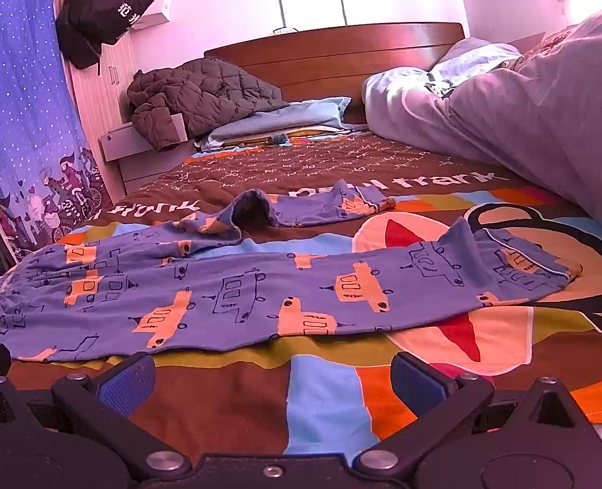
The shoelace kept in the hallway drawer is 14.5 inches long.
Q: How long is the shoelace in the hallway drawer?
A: The shoelace is 14.5 inches long.
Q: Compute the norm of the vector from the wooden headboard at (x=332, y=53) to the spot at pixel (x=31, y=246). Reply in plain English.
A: Taking depth into account, the wooden headboard at (x=332, y=53) and the spot at pixel (x=31, y=246) are 169 centimeters apart.
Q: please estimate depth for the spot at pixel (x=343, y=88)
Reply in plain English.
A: Along the camera's viewing axis, the spot at pixel (x=343, y=88) is 181 centimeters out.
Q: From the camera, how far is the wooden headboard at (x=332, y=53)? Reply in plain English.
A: The depth of the wooden headboard at (x=332, y=53) is 178 centimeters.
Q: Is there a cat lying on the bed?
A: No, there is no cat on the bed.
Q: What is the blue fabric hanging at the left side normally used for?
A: Covering a window or doorway
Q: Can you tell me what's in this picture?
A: A pair of child's purple pants with an orange vehicle print lies on a colourful bedspread in a bedroom, with a gripper's two jaws in the foreground.
